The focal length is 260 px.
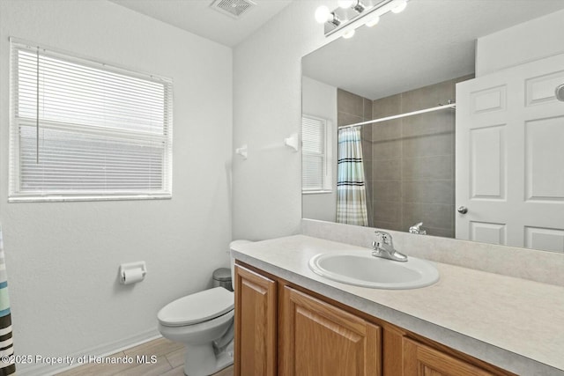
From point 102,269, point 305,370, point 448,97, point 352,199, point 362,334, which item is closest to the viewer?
point 362,334

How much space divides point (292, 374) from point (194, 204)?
63.6 inches

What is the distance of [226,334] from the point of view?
1858mm

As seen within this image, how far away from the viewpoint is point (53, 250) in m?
1.71

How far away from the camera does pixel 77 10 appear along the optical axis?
1.78 m

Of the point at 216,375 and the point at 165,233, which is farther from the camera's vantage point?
the point at 165,233

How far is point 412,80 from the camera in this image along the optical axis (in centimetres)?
131

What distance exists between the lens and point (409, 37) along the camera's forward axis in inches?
52.6

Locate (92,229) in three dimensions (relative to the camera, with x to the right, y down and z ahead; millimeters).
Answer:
(-1330, 291, 1847)

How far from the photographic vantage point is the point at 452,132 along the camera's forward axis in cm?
116

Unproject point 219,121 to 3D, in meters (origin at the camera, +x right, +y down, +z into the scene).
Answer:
(-0.59, -0.62, 2.47)

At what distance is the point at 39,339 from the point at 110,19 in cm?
220

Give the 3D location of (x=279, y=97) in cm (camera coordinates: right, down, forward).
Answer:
(-2, -70, 202)

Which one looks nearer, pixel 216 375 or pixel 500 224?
pixel 500 224

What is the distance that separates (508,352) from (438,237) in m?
0.71

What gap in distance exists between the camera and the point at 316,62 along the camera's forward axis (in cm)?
174

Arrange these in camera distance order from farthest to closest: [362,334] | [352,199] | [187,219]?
[187,219] → [352,199] → [362,334]

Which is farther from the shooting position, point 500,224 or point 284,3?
point 284,3

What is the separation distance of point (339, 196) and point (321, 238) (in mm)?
303

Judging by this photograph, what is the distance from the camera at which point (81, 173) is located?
182 centimetres

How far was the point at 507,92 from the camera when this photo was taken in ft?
3.32

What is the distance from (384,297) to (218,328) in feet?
3.95

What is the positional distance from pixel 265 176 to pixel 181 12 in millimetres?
1408
